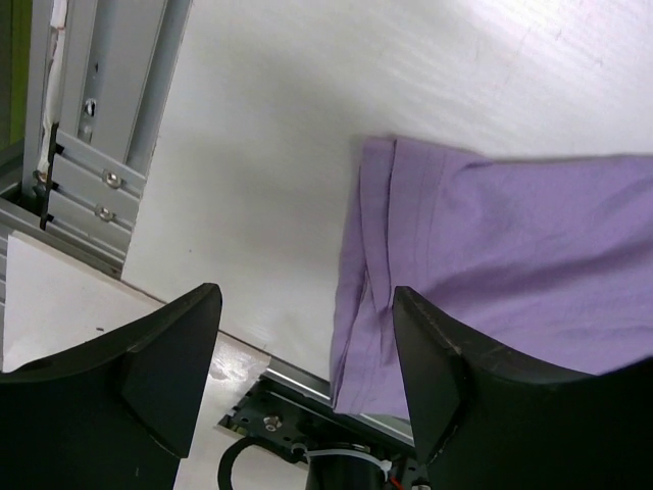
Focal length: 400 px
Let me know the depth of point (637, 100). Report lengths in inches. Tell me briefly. Maybe 5.9 in.
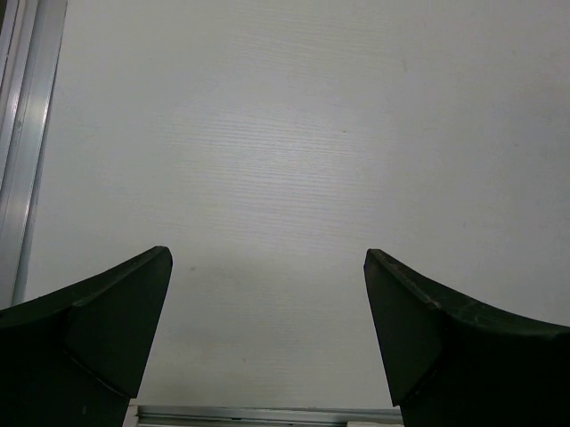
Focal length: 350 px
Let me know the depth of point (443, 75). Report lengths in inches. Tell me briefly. Maybe 16.2 in.
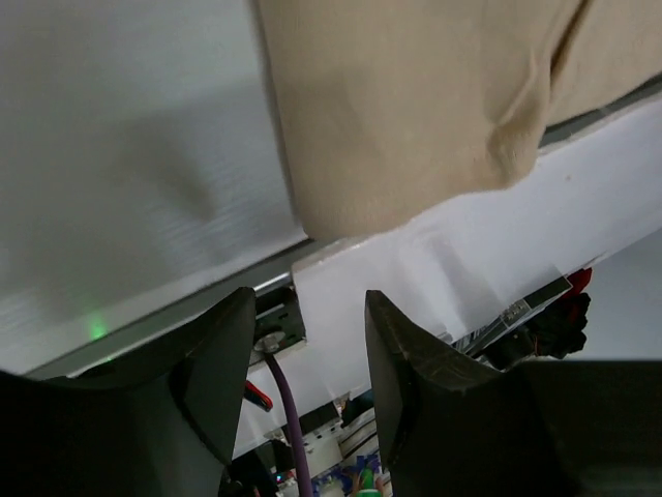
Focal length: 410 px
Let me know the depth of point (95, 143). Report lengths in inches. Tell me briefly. Maybe 3.7 in.
